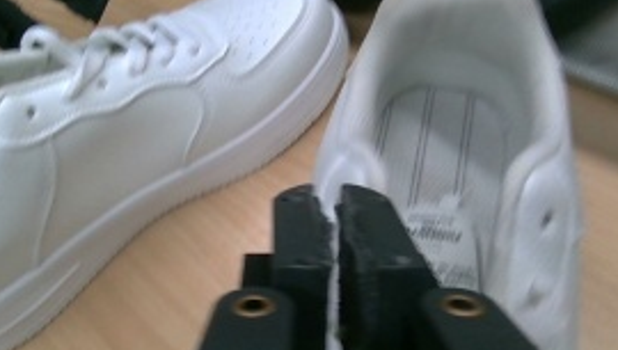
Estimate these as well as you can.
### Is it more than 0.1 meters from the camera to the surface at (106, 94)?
yes

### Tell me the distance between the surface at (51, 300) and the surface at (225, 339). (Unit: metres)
about 0.211 meters

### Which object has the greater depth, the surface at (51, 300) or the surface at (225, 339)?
the surface at (51, 300)

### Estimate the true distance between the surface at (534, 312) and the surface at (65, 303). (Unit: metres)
about 0.220 meters

